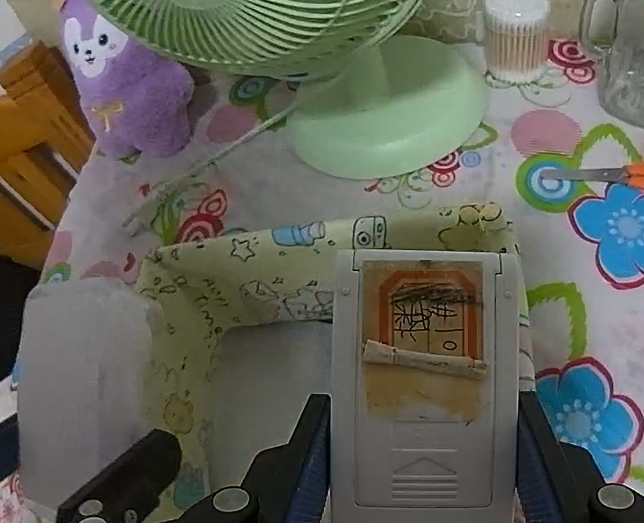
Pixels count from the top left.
Query: I want to know how far the fabric bin @ x=239, y=282 is from the camera. I need it in centimeters. Return JSON.
Result: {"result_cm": 26.1}
Query: closer one? the surface at x=83, y=222 / the surface at x=334, y=126
Return JSON.
Result: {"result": "surface at x=334, y=126"}
Query: I need to know if the surface at x=44, y=115 is closer than 24 centimetres to the camera. Return JSON.
Result: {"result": false}
Query: How far away from the viewer does the surface at x=111, y=299 sit? I need it in centimeters. Return JSON.
Result: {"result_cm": 14.8}
Query: What's the camera's distance to the surface at x=458, y=245? I need it in centimeters. Return JSON.
Result: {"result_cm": 21.3}
